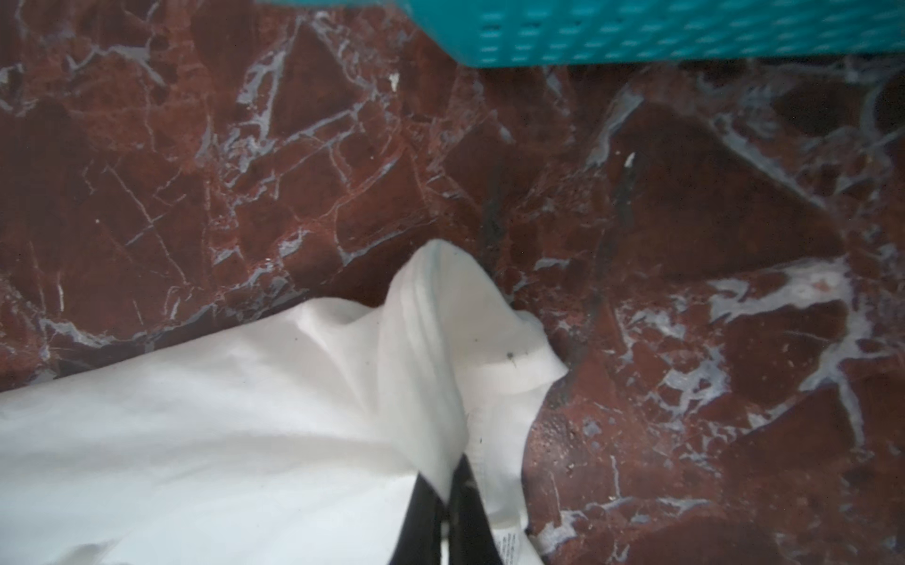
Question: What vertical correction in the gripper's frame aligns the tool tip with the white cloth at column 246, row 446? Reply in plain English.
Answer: Shift 4.4 cm down.

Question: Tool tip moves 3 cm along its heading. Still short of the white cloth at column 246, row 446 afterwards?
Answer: yes

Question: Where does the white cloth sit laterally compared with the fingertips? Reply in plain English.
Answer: 9.0 cm left or so.

